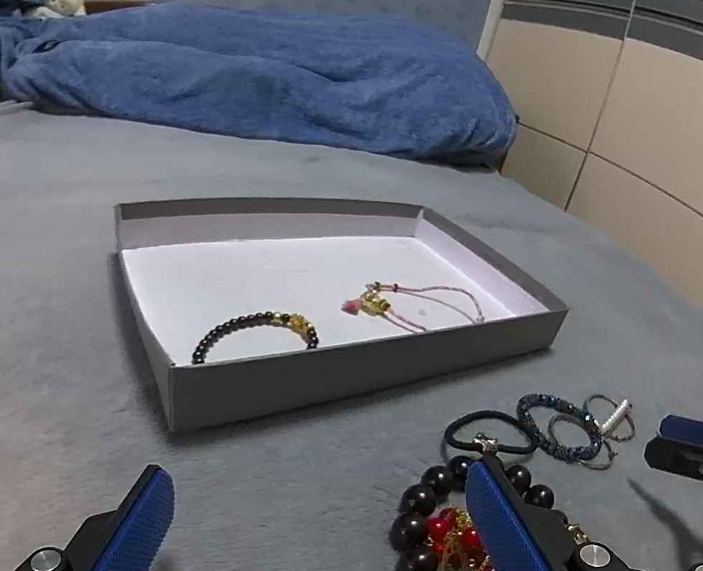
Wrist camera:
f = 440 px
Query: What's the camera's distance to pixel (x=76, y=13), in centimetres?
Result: I'd estimate 112.5 cm.
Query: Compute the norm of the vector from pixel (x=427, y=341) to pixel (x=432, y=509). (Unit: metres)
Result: About 0.087 m, straight-line.
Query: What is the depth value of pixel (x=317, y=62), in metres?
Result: Estimated at 1.048 m.
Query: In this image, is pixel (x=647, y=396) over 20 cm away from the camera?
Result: Yes.
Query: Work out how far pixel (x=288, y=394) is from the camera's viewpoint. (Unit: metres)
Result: Maybe 0.188 m.
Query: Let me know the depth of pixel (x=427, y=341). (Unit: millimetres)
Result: Around 221 mm.
